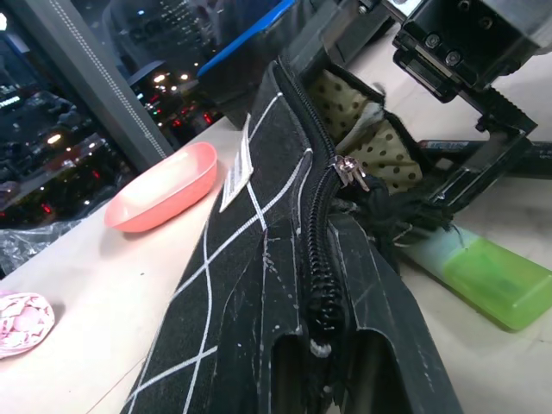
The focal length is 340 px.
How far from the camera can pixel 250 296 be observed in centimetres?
6.4

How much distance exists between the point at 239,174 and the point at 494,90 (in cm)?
11.6

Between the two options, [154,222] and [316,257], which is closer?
[316,257]

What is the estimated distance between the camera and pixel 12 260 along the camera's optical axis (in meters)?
0.791

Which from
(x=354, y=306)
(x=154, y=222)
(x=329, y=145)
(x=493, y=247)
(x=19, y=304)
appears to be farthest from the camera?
(x=154, y=222)

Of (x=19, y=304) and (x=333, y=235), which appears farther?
(x=19, y=304)

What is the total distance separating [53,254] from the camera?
20.47 inches

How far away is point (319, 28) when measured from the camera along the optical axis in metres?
0.144

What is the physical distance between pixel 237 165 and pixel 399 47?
3.54 inches

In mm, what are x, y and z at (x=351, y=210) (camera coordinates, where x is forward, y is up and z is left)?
(114, -1, -25)

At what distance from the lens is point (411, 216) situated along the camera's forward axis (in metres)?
0.154

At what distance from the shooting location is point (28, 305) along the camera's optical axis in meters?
0.282

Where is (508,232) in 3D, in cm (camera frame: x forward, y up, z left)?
(15.7, -1.1, -10.6)

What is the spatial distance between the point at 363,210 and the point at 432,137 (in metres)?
0.167

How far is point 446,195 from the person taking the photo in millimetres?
149

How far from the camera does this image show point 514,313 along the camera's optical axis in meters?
0.121

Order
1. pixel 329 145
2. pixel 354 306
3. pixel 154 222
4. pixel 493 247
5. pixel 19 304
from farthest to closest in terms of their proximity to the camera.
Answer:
pixel 154 222 → pixel 19 304 → pixel 493 247 → pixel 329 145 → pixel 354 306

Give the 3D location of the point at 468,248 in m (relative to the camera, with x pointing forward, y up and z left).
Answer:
(0.148, -0.018, -0.083)

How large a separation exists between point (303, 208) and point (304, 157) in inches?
1.00

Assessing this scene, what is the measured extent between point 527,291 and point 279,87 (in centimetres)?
11.8

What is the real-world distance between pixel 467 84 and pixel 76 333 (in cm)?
32.0

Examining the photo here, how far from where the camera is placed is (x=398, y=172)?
158 millimetres
